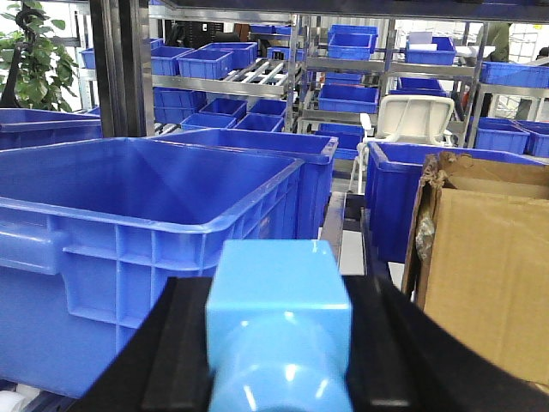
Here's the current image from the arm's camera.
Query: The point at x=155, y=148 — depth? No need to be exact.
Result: ~28 inches
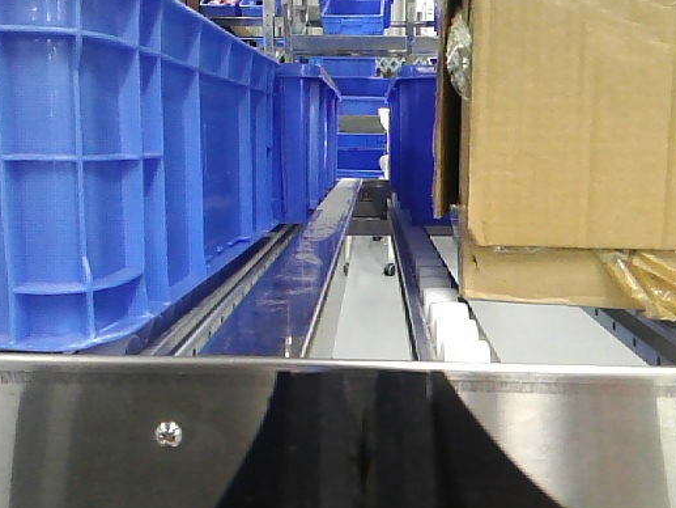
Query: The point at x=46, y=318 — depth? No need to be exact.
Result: ~11 inches
